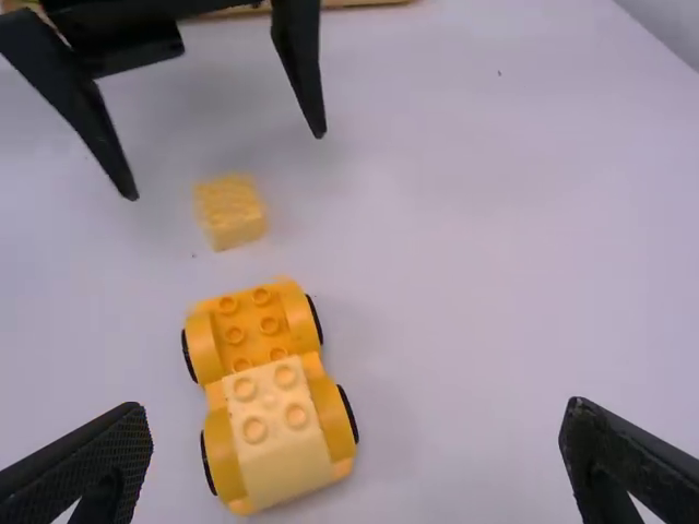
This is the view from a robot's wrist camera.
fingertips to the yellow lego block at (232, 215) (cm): 16.4
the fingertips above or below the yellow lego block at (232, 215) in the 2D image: below
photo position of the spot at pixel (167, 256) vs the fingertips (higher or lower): higher
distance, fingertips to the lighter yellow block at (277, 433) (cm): 7.5
